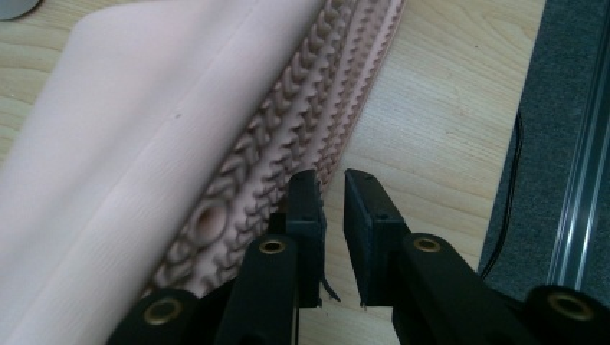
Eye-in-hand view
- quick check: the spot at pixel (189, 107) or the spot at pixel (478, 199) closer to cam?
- The spot at pixel (189, 107)
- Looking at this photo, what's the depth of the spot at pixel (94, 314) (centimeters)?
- About 6.5 centimetres
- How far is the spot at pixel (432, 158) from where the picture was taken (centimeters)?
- About 16.5 centimetres
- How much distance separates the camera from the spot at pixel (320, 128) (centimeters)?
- About 12.7 centimetres
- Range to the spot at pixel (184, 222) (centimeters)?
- About 7.4 centimetres
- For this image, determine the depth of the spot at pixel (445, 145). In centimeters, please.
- About 16.6 centimetres
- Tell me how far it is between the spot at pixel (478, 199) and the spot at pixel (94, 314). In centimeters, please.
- About 16.6 centimetres
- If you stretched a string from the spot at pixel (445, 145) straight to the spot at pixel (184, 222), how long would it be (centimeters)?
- About 14.1 centimetres
